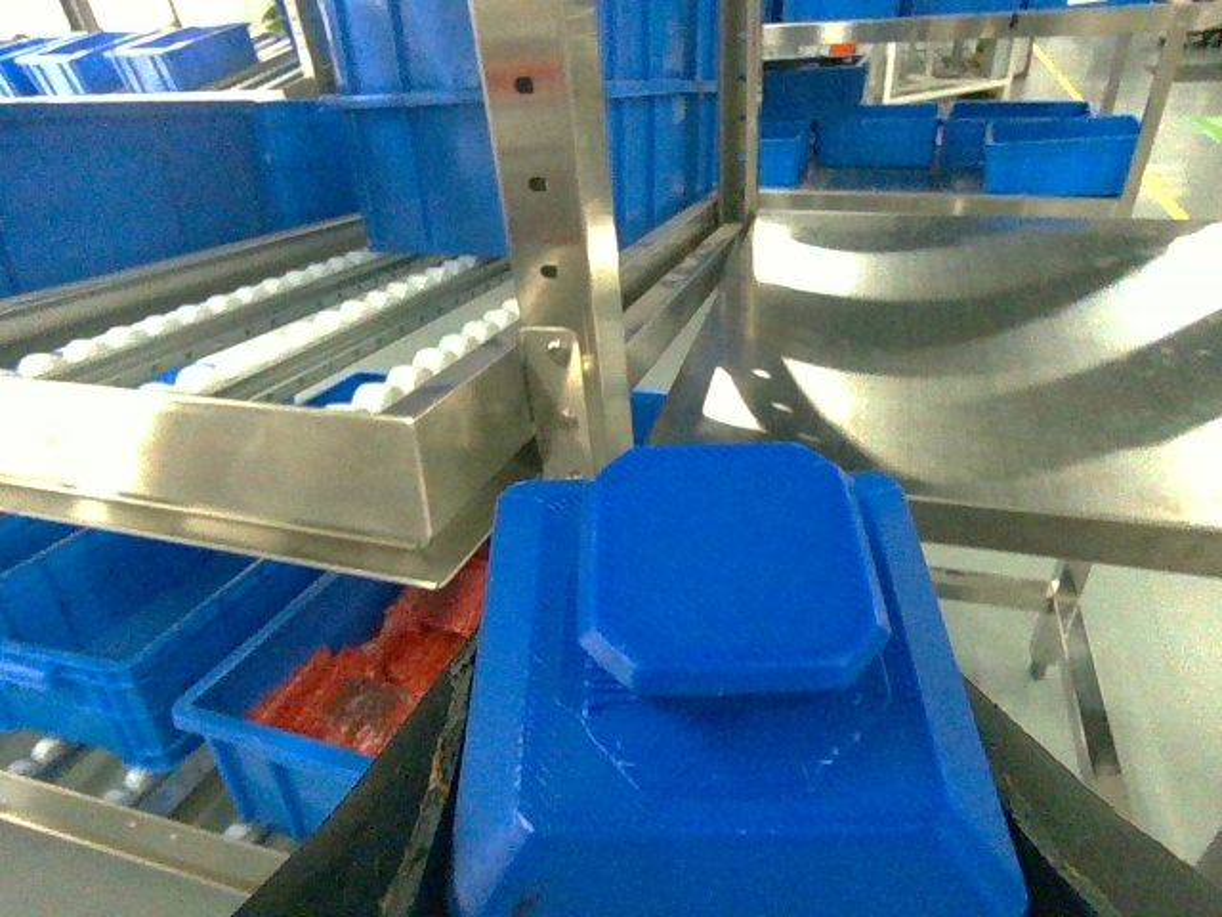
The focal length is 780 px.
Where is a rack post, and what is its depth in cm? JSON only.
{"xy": [556, 230], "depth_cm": 43.8}
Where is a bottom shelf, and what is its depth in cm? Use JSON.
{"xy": [115, 831], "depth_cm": 85.6}
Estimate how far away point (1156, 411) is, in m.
0.582
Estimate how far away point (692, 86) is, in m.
0.936
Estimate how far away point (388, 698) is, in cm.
87.1
